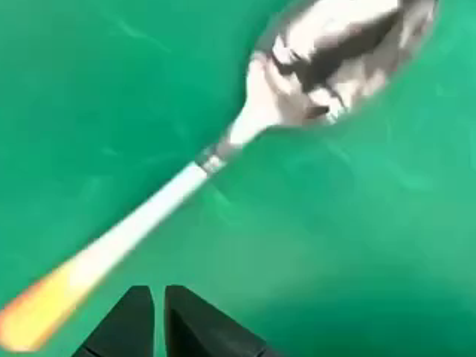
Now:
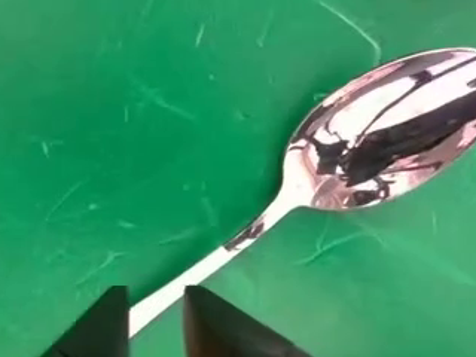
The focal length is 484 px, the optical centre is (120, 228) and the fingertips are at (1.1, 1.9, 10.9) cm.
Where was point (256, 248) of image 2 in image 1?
[228, 169]
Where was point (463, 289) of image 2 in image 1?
[420, 196]
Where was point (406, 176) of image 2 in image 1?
[359, 88]
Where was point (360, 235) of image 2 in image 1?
[323, 150]
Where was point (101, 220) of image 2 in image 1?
[85, 149]
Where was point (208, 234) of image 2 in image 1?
[183, 154]
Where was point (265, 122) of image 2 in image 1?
[228, 43]
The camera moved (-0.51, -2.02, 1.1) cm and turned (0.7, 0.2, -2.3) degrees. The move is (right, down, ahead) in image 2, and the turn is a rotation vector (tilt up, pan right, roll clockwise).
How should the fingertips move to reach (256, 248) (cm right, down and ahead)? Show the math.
In image 1: (228, 169)
Lens distortion: small
Corrected for the turn = (228, 169) rotated by (-0.7, -0.2, 2.3) degrees = (228, 179)
Disparity in y = 179 - 248 = -69 px
Pixels from centre = 179 - 228 = -49 px
Depth = (focal length * move down - pixels from centre * move ahead) / disparity = (484 * (-2.02) - (-49) * 1.1) / (-69) = (-977.68 - (-53.9)) / (-69) = -923.78 / (-69) = 13.4 cm
Right of the camera = (x - centre x) * depth / focal length = (256 - 120) * 13.4 / 484 = 3.8 cm
Down from the camera = (y - centre y) * depth / focal length = (248 - 228) * 13.4 / 484 = 0.6 cm
Offset = (right, down, depth) - fingertips = (3.8, 0.6, 13.4) - (1.1, 1.9, 10.9) = (2.7, -1.3, 2.5) cm
Would closing now pinch that exact spot? no
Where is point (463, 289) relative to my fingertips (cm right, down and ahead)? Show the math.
In image 1: (420, 196)
Lens distortion: small
Corrected for the turn = (420, 196) rotated by (-0.7, -0.2, 2.3) degrees = (418, 214)
Disparity in y = 214 - 289 = -75 px
Pixels from centre = 214 - 228 = -14 px
Depth = (focal length * move down - pixels from centre * move ahead) / disparity = (484 * (-2.02) - (-14) * 1.1) / (-75) = (-977.68 - (-15.4)) / (-75) = -962.28 / (-75) = 12.8 cm
Right of the camera = (x - centre x) * depth / focal length = (463 - 120) * 12.8 / 484 = 9.1 cm
Down from the camera = (y - centre y) * depth / focal length = (289 - 228) * 12.8 / 484 = 1.6 cm
Offset = (right, down, depth) - fingertips = (9.1, 1.6, 12.8) - (1.1, 1.9, 10.9) = (8.0, -0.3, 1.9) cm
Would closing now pinch that exact spot? no
